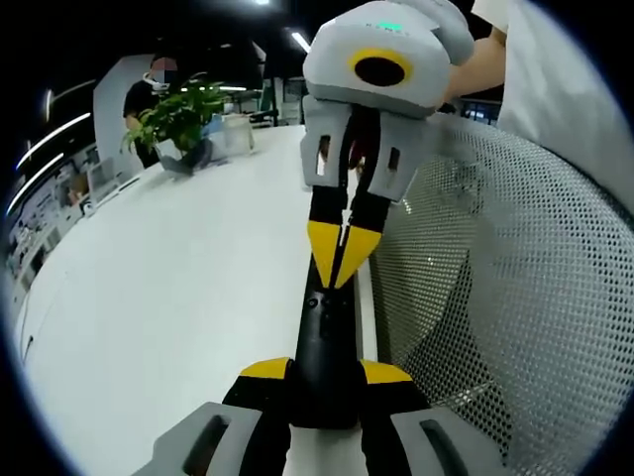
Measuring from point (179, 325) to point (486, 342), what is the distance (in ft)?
0.808

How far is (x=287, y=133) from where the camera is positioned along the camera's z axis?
36.75 inches

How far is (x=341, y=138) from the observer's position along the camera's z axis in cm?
11.2

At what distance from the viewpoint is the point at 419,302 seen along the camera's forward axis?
0.177 meters

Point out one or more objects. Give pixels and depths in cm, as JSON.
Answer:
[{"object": "remote control", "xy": [323, 348], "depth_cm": 10.9}, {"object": "white tabletop", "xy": [167, 297], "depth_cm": 16.0}]

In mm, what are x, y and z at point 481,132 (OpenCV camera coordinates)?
(150, -122, 136)

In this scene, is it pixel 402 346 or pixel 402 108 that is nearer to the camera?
pixel 402 108

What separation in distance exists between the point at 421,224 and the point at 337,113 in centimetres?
14.4

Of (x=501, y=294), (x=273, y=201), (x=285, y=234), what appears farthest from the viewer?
(x=273, y=201)

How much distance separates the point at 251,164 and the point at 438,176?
1.518 ft

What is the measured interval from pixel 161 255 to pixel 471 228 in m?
0.343

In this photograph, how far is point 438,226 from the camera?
18.3 cm

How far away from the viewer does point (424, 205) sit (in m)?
0.204

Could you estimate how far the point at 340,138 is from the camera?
11.2cm

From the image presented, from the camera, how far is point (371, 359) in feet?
0.407

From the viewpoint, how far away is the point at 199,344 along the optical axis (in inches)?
5.08

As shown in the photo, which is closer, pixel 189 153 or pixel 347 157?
pixel 347 157

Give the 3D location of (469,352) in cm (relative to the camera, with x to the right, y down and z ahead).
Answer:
(10.8, 7.3, 12.2)
